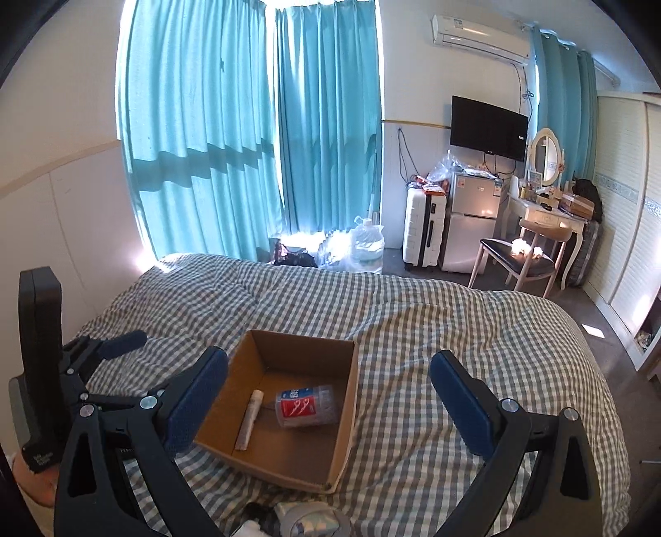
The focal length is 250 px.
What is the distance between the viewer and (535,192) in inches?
60.83

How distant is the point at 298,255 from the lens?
2.125 m

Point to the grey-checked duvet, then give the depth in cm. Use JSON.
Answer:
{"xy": [475, 331], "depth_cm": 51.0}

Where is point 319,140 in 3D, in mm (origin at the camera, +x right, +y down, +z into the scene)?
(-94, -1233, 2055)

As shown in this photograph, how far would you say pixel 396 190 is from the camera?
2104mm

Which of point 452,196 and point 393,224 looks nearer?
point 452,196

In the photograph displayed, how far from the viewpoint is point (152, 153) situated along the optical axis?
2.789 feet

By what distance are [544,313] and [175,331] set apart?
0.929 metres

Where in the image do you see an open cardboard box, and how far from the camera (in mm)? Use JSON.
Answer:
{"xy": [349, 397], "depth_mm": 312}

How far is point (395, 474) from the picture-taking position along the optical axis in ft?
0.872

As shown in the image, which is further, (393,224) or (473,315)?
(393,224)

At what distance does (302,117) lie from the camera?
1949mm

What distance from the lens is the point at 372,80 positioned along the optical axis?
1.689 metres

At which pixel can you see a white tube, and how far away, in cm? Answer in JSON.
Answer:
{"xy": [249, 419], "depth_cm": 36.4}

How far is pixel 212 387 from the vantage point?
0.087 metres

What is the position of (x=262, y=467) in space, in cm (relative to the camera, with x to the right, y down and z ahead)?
(-10.4, 29.2, 30.3)

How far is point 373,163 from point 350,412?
2.186 metres

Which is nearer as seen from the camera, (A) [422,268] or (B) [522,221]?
(B) [522,221]

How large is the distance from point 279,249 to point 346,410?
1.996 meters

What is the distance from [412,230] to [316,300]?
145.1cm
